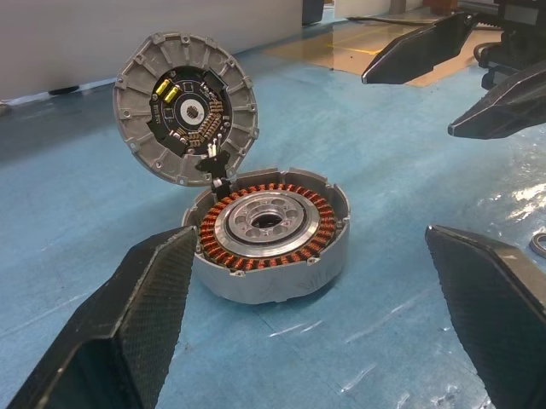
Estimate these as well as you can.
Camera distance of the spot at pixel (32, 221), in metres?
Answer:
0.262
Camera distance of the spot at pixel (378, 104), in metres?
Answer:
0.390
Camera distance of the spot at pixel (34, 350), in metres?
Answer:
0.167
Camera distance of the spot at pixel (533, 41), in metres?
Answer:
0.175
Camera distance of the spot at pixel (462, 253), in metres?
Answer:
0.083
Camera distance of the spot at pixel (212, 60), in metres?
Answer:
0.201
